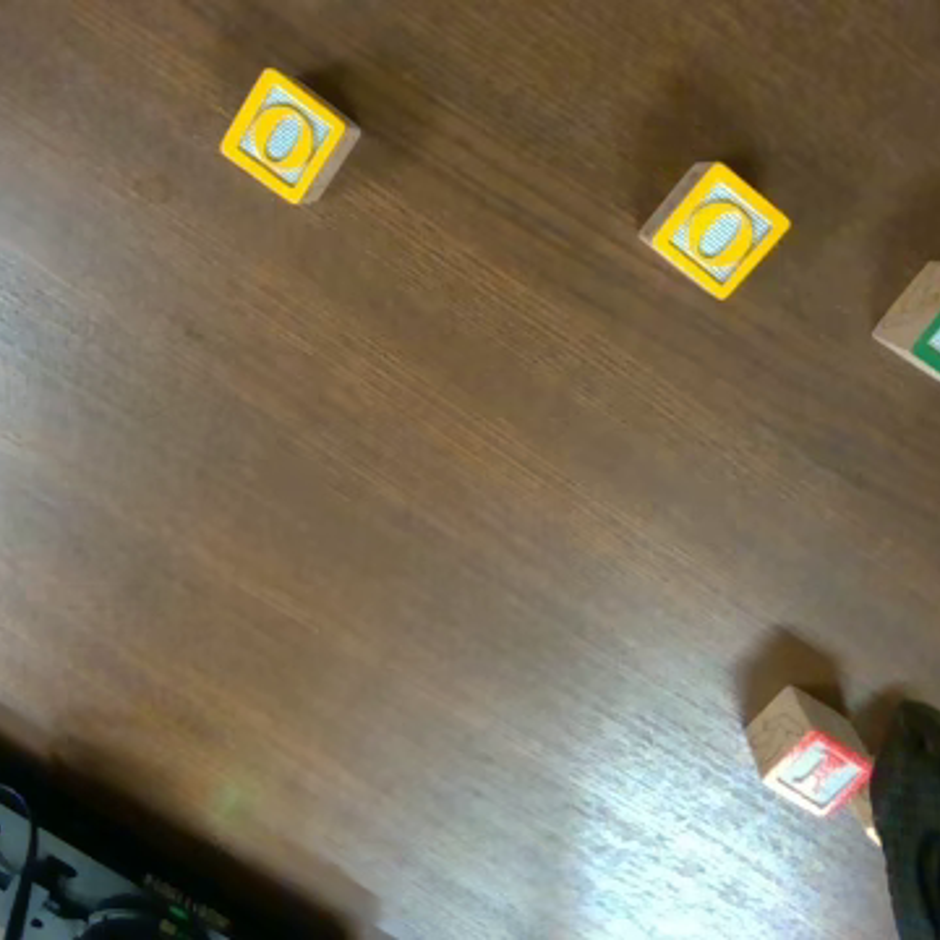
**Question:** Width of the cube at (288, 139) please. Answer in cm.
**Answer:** 3.4

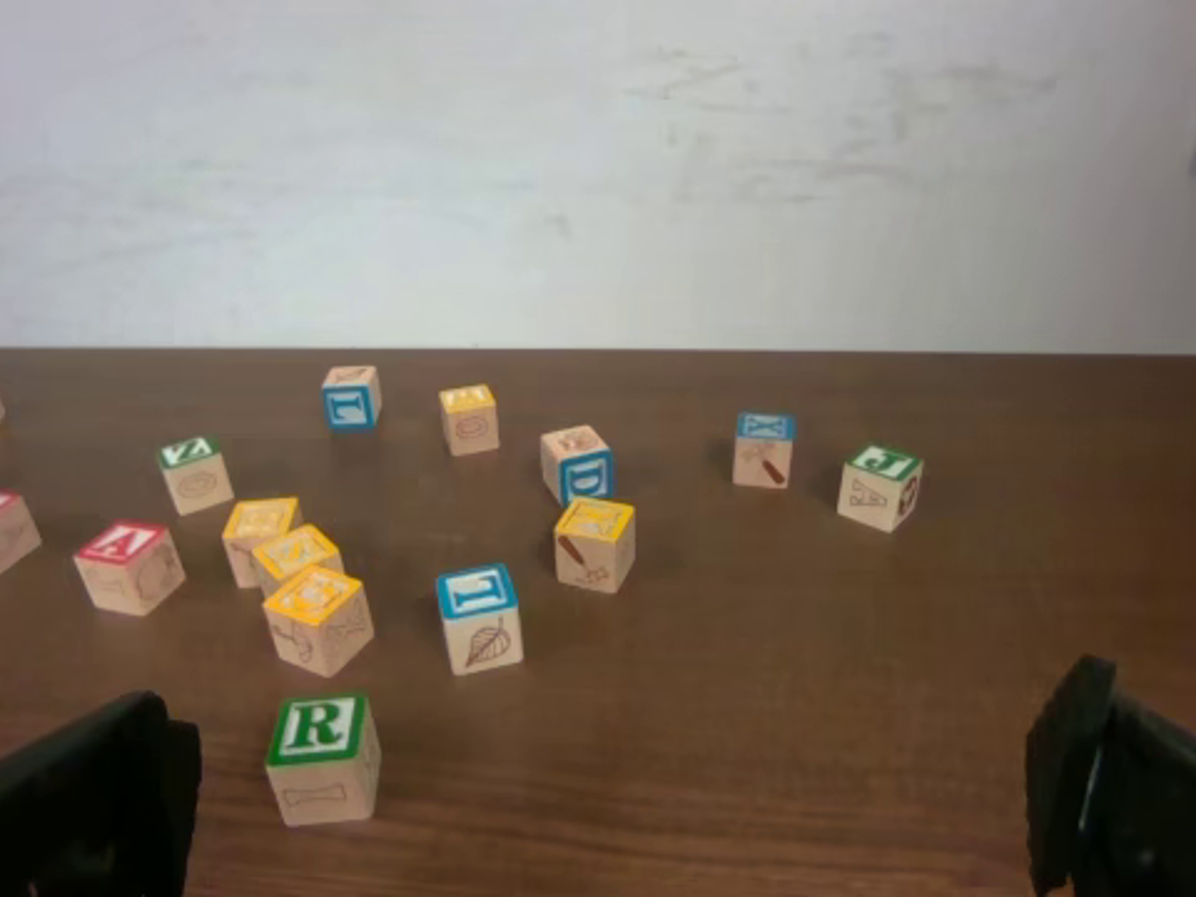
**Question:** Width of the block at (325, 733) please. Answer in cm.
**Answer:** 3.8

